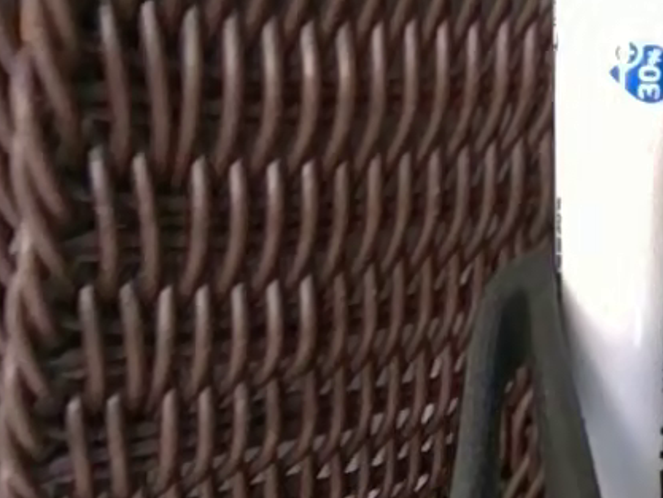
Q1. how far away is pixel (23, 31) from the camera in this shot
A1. 13.5 cm

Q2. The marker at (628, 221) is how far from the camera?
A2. 11.4 cm

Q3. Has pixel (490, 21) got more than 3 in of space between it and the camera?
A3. Yes

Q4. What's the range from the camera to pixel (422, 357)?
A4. 19.5 cm

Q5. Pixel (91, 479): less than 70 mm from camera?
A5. No

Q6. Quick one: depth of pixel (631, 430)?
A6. 12.0 cm

